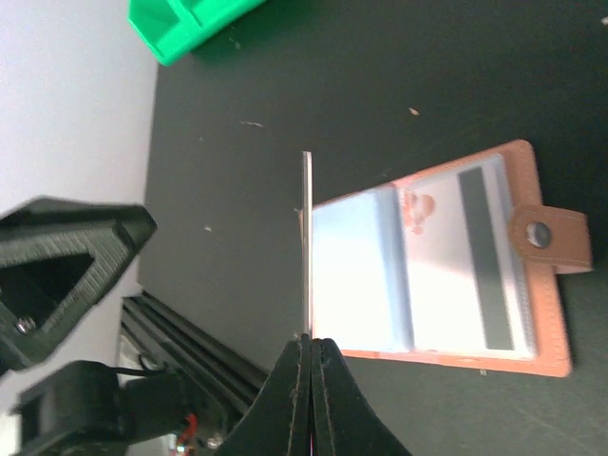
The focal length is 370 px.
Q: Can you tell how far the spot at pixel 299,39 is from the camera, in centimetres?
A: 31.0 centimetres
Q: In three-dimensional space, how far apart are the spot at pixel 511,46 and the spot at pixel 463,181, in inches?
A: 2.7 inches
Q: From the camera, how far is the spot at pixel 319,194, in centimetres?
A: 27.8 centimetres
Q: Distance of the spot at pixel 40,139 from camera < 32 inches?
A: yes
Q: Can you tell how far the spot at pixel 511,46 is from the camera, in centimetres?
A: 17.8 centimetres
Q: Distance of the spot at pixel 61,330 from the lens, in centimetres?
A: 17.2 centimetres
